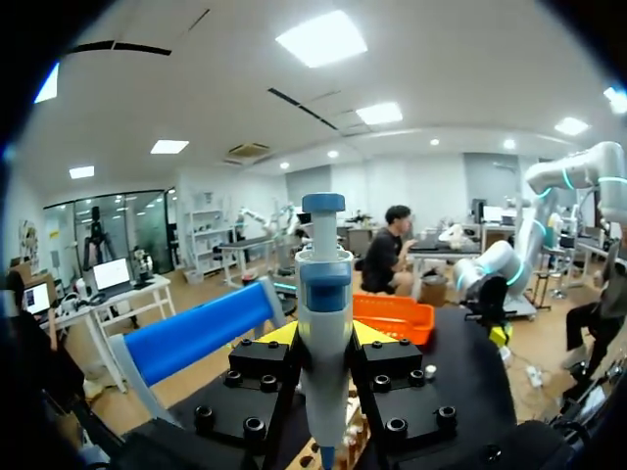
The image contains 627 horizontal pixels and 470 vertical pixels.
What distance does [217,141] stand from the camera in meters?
3.020

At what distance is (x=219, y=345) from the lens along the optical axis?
254 mm

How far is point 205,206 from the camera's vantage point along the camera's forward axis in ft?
13.862

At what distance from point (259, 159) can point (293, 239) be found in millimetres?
2631

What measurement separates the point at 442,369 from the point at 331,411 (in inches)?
18.52

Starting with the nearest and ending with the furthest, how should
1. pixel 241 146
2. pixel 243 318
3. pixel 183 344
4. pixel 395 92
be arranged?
pixel 183 344, pixel 243 318, pixel 395 92, pixel 241 146

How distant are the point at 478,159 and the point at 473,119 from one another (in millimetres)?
1968

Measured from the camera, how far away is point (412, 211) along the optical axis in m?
4.856

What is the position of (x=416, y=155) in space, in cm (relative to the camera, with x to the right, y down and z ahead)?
(234.3, -227.2, 452.6)

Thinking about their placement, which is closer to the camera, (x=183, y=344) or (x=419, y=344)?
(x=183, y=344)

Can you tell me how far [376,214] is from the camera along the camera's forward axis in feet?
17.391

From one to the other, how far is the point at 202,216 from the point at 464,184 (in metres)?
6.356

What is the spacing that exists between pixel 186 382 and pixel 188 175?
4.299m

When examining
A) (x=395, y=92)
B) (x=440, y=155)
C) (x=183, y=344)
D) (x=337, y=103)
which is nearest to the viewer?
(x=183, y=344)

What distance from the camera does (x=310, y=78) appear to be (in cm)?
172.2

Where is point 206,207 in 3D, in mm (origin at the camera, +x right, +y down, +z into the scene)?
(-2739, -891, 4248)

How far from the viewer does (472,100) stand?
5.815 ft

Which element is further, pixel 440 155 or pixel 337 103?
pixel 440 155

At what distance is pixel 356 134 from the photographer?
3590 millimetres

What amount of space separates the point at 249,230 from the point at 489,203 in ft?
20.858

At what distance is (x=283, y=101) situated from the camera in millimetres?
2155

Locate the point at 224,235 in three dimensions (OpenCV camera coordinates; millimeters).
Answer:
(-2481, -246, 4811)

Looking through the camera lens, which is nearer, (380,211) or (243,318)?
(243,318)
